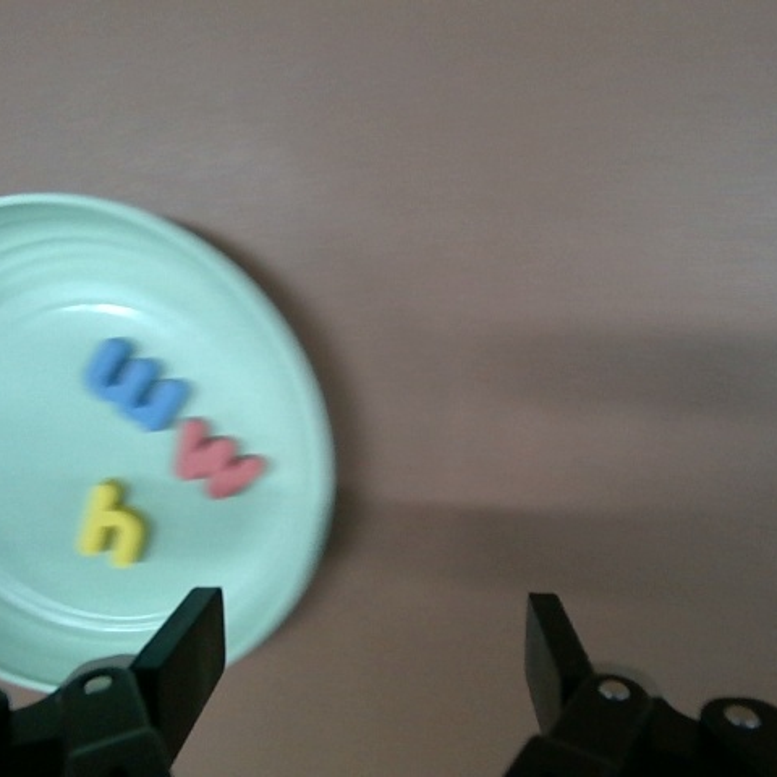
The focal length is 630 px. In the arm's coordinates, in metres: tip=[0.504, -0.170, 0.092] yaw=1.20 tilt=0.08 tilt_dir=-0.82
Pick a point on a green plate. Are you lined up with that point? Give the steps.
Green plate: pixel (12, 287)
Going straight down, the gripper lands at: (398, 506)
Error right in the picture ≈ -0.150 m
Error up in the picture ≈ 0.094 m
Picture right, in the arm's axes = (cos(yaw), sin(yaw)) = (cos(1.20), sin(1.20)) = (0.362, 0.932)
Picture up, in the arm's axes = (-sin(yaw), cos(yaw)) = (-0.932, 0.362)
Move = error right × picture right + error up × picture up = -0.150 × (0.362, 0.932) + 0.094 × (-0.932, 0.362) = (-0.142, -0.106) m
New position = tip + move = (0.504, -0.170) + (-0.142, -0.106) = (0.362, -0.276) m
Distance to move = √((-0.142)² + (-0.106)²) = 0.177 m
Lined up (within 0.02 m)? 0.177 ≥ 0.02, so no
